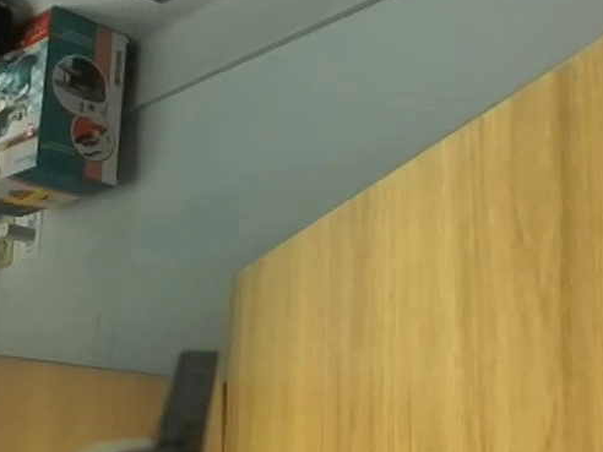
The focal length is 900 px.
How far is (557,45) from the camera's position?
864mm

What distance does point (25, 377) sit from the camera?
17.93 inches

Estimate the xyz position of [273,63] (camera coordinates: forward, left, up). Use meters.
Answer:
(1.153, 0.035, 0.206)

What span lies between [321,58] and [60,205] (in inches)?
20.75

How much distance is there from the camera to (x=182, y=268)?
48.10 inches

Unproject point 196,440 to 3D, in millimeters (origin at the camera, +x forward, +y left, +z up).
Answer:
(125, 15, -30)

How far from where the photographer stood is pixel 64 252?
1448 mm

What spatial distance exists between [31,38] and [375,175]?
0.599 metres

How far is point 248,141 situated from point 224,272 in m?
0.172

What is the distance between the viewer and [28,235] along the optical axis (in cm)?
153.3

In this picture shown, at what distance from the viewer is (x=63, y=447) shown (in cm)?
45.8

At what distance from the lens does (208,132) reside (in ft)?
4.024

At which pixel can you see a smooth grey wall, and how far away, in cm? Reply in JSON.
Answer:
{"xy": [402, 132], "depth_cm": 98.5}

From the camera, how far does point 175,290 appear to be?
1.222 metres
